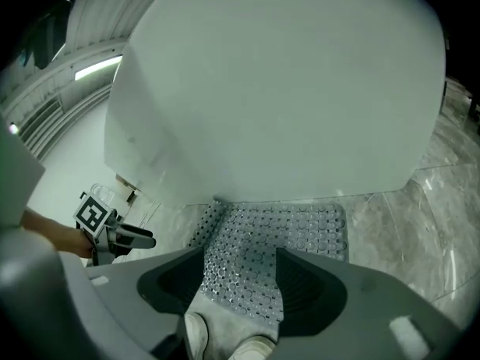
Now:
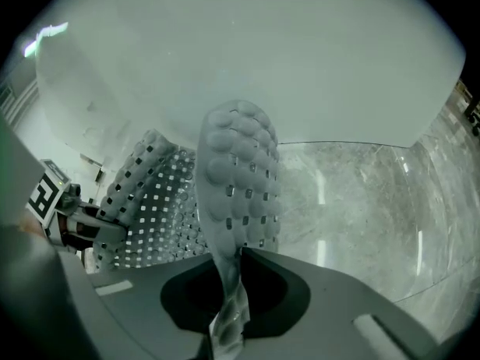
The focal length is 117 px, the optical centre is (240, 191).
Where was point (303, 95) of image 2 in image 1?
[307, 174]
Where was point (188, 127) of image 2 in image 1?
[231, 186]
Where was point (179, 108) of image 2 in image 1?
[227, 176]
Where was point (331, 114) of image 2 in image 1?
[327, 182]
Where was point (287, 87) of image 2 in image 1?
[297, 171]
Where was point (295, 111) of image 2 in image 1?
[303, 183]
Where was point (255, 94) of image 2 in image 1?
[277, 174]
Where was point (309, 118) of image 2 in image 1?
[312, 186]
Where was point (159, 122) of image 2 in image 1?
[210, 180]
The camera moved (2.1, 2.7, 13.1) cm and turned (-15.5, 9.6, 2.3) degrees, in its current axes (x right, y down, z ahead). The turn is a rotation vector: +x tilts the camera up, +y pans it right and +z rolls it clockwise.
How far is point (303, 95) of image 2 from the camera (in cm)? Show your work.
Same point in image 1: (307, 174)
Lens distortion: too large to triangulate
Depth ≈ 13.9 cm
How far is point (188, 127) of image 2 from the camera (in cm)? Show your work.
Same point in image 1: (231, 186)
Lens distortion: too large to triangulate
Depth ≈ 23.7 cm
